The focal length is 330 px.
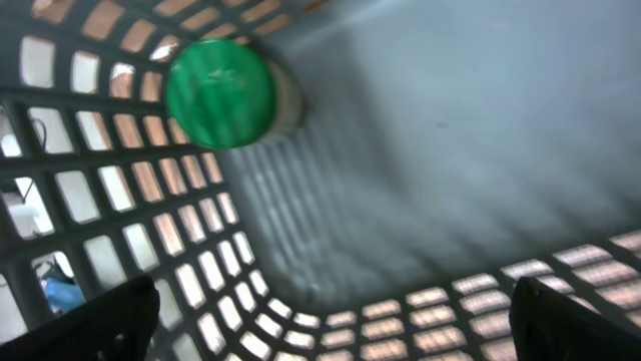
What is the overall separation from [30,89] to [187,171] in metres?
0.11

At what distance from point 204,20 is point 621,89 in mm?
290

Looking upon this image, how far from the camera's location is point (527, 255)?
251mm

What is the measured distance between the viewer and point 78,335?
66mm

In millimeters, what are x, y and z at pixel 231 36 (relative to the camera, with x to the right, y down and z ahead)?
(-66, -105, 235)

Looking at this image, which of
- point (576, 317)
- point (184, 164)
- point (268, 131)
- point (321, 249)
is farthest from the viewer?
point (321, 249)

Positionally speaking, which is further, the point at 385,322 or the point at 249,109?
the point at 385,322

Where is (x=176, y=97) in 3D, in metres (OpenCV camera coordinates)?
(-0.090, -0.052, 0.200)

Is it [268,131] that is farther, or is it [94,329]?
[268,131]

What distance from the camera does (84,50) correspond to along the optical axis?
0.554ft

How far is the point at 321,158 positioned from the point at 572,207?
0.20m

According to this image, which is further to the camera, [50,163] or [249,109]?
[249,109]

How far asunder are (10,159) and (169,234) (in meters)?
0.09

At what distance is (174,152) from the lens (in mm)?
234

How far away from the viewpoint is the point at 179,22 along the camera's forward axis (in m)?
0.20

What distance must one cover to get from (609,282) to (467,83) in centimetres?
16.4

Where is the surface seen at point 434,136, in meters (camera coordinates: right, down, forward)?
(0.088, -0.035, 0.255)

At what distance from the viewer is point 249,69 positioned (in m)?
0.20

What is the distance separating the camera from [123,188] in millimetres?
186

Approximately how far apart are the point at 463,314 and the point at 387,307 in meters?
0.06

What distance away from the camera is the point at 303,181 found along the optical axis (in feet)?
0.92

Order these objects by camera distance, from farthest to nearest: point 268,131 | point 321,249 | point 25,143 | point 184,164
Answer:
1. point 321,249
2. point 184,164
3. point 268,131
4. point 25,143

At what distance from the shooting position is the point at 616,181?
234mm
